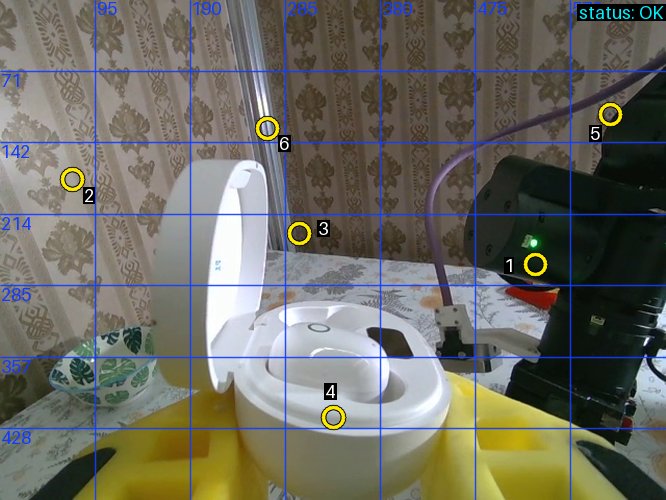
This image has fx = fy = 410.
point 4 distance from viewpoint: 5.7 cm.
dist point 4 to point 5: 68.6 cm.
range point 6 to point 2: 39.6 cm.
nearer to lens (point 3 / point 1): Point 1.
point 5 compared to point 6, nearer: Point 5.
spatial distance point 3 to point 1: 72.4 cm.
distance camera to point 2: 53.5 cm.
